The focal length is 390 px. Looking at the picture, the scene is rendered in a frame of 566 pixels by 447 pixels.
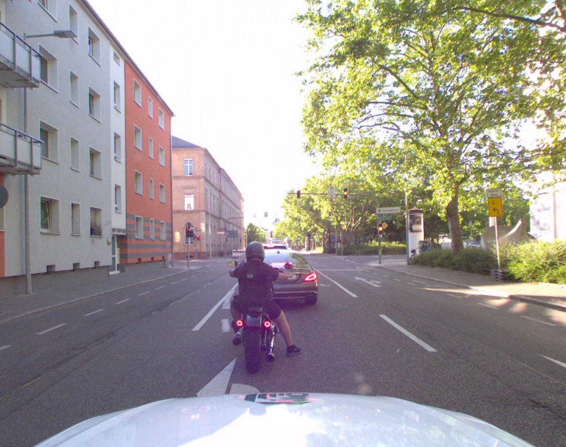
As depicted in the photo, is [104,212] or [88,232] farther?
[104,212]

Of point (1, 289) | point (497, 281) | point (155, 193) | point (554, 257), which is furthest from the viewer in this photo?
point (155, 193)

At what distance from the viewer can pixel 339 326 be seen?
285 inches

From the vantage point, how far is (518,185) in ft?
78.7

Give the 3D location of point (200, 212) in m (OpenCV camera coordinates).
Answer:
(-10.27, -1.21, 48.47)

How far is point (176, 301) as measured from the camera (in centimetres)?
1132

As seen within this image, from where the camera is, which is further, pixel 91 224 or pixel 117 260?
pixel 117 260

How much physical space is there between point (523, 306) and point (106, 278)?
17235mm

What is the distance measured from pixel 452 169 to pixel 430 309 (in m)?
11.8

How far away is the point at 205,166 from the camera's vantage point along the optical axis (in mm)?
50085

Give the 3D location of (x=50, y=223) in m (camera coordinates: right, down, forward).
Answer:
(-9.11, 0.00, 15.14)

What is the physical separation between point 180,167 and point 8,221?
3734 centimetres

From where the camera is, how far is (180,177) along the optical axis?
48608 mm

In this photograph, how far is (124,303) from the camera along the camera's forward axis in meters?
11.0

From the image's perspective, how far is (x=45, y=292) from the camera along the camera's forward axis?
531 inches

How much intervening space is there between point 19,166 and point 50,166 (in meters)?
3.53

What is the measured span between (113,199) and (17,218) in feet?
25.9

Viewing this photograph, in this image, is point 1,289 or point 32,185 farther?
point 32,185

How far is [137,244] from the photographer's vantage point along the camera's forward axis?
76.9ft

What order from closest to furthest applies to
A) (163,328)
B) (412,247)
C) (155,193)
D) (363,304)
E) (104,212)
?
(163,328), (363,304), (104,212), (155,193), (412,247)

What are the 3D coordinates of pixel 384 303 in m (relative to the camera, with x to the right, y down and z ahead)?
(2.62, 2.06, 10.22)

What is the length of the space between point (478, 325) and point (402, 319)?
1.36m

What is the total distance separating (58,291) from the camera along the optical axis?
13722mm
